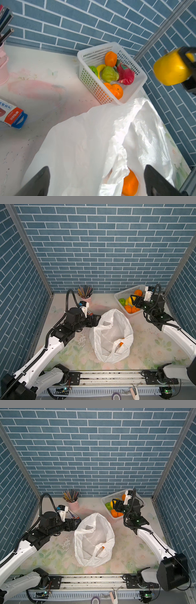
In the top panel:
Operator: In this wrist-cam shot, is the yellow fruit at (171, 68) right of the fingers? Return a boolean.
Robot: true
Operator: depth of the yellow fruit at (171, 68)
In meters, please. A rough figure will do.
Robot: 0.23 m
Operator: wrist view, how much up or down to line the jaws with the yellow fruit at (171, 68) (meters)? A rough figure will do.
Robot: 0.05 m up
